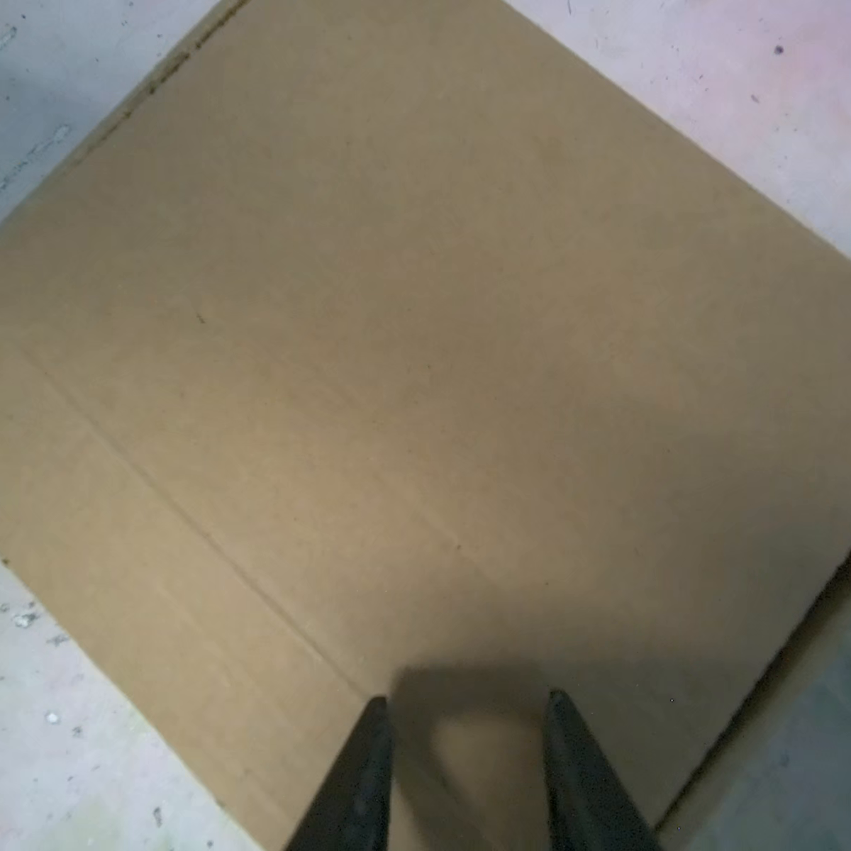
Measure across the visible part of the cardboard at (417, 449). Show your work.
Physical span: about 20.3 cm
Opposite edges: (53, 177), (775, 717)
Span in the image = sqrt((775 - 53)^2 + (717 - 177)^2) = 902 px
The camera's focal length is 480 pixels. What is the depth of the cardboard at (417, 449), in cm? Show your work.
Depth = focal length * physical span / span in the image = 480 * 20.3 / 902 = 10.8 cm
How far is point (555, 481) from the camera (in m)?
0.10
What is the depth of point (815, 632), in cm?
9.9
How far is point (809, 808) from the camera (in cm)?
13.1
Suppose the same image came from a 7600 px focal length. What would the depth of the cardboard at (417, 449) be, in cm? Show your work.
Depth = focal length * physical span / span in the image = 7600 * 20.3 / 902 = 171.0 cm
